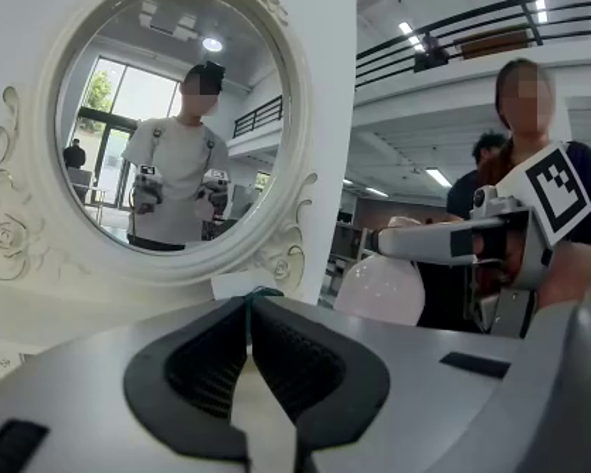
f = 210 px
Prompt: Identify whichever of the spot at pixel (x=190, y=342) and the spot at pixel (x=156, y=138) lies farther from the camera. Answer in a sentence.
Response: Between the spot at pixel (x=190, y=342) and the spot at pixel (x=156, y=138), the one lying at greater depth is the spot at pixel (x=156, y=138).

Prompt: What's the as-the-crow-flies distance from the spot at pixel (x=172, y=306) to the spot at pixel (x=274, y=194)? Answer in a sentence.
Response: In the real scene, the spot at pixel (x=172, y=306) and the spot at pixel (x=274, y=194) are separated by 29.3 cm, point to point.

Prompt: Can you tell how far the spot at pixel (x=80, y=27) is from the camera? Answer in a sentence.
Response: The spot at pixel (x=80, y=27) sits 11.6 cm from the camera.

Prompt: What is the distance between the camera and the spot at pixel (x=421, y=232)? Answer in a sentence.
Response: The picture puts the spot at pixel (x=421, y=232) at a depth of 16.1 cm.

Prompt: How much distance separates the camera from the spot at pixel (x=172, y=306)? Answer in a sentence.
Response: The camera is separated from the spot at pixel (x=172, y=306) by 34.6 cm.

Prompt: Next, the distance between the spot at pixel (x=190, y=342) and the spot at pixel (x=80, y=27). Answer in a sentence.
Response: The spot at pixel (x=80, y=27) lies at a distance from the spot at pixel (x=190, y=342) of about 44.1 cm.

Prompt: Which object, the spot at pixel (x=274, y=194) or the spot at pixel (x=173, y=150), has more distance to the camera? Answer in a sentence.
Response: Seen from the camera, of the spot at pixel (x=274, y=194) and the spot at pixel (x=173, y=150) the further one is the spot at pixel (x=274, y=194).

